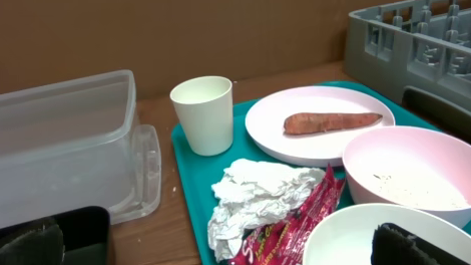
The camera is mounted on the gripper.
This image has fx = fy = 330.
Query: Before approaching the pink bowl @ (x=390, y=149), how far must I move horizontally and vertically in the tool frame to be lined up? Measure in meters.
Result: right by 0.181 m, down by 0.104 m
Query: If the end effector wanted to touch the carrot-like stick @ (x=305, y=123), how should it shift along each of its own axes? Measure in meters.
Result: right by 0.109 m, down by 0.111 m, forward by 0.295 m
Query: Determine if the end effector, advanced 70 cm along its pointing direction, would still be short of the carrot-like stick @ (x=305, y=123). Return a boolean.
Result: false
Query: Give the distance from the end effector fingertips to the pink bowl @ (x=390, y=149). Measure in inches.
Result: 12.0 in
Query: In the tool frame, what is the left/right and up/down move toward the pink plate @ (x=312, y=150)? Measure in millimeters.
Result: right by 113 mm, down by 132 mm
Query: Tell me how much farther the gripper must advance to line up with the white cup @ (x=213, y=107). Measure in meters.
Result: 0.267 m
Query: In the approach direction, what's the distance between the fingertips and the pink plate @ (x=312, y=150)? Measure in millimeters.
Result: 267 mm
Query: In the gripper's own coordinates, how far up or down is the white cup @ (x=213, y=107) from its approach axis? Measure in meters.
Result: down by 0.078 m
